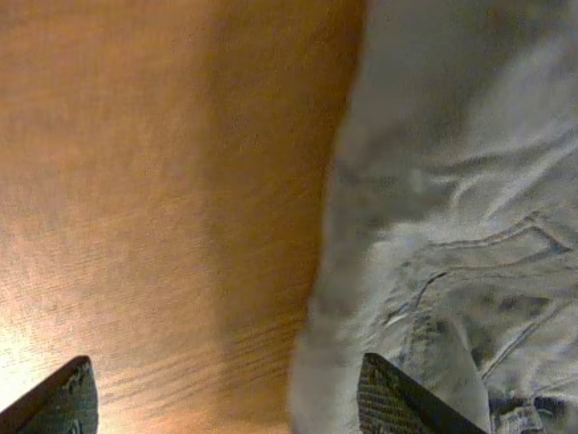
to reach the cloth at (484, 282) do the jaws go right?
Yes.
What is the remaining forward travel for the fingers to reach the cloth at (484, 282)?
It's 0.123 meters.
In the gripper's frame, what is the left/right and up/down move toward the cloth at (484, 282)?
Move the gripper 0.137 meters right and 0.056 meters down.
